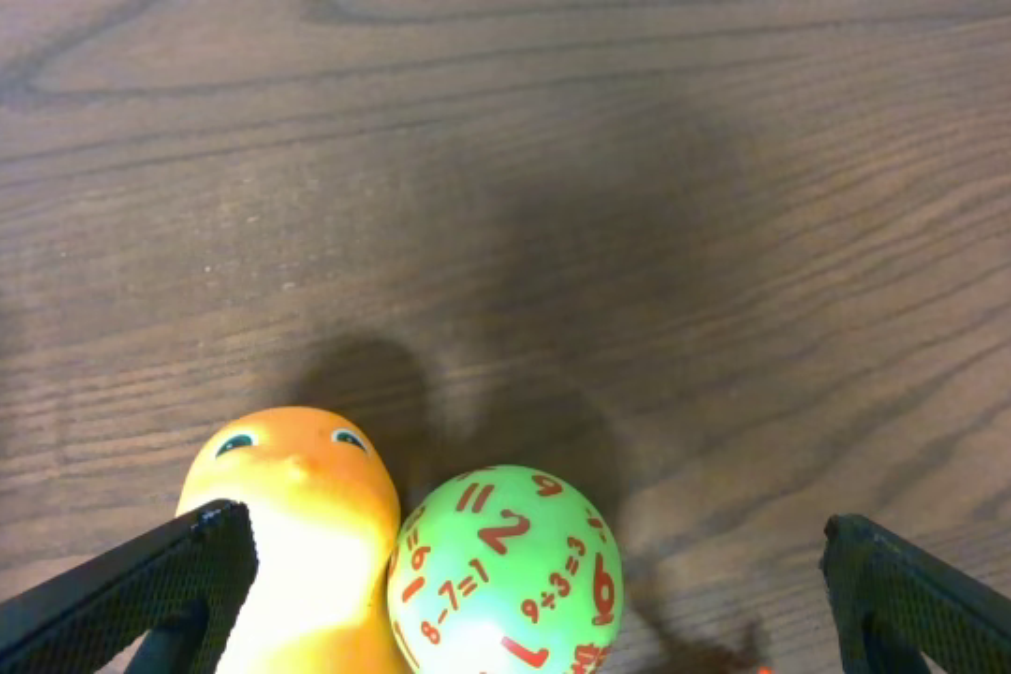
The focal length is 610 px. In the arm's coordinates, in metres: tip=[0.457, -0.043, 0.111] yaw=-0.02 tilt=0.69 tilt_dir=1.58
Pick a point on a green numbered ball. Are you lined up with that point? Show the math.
Green numbered ball: pixel (504, 590)
Where the gripper would land if lowered vertically: (539, 535)
Gap right in the picture ≈ -0.008 m
Gap up in the picture ≈ -0.013 m
Picture right, in the arm's axes = (cos(yaw), sin(yaw)) = (cos(-0.02), sin(-0.02)) = (1.000, -0.020)
Picture up, in the arm's axes = (-sin(yaw), cos(yaw)) = (0.020, 1.000)
Move = gap right * picture right + gap up * picture up = -0.008 * (1.000, -0.020) + (-0.013) * (0.020, 1.000) = (-0.008, -0.013) m
Target = tip + move = (0.457, -0.043) + (-0.008, -0.013) = (0.449, -0.056) m
Distance to move = sqrt((-0.008)^2 + (-0.013)^2) = 0.015 m
Lined up (within 0.02 m)? 0.015 < 0.02, so yes
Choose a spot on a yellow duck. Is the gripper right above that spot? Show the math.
Yellow duck: pixel (291, 461)
Where the gripper would land if lowered vertically: (539, 535)
Gap right in the picture ≈ -0.064 m
Gap up in the picture ≈ 0.017 m
Picture right, in the arm's axes = (cos(yaw), sin(yaw)) = (cos(-0.02), sin(-0.02)) = (1.000, -0.020)
Picture up, in the arm's axes = (-sin(yaw), cos(yaw)) = (0.020, 1.000)
Move = gap right * picture right + gap up * picture up = -0.064 * (1.000, -0.020) + 0.017 * (0.020, 1.000) = (-0.064, 0.018) m
Target = tip + move = (0.457, -0.043) + (-0.064, 0.018) = (0.393, -0.025) m
Distance to move = sqrt((-0.064)^2 + 0.018^2) = 0.066 m
Lined up (within 0.02 m)? 0.066 >= 0.02, so no
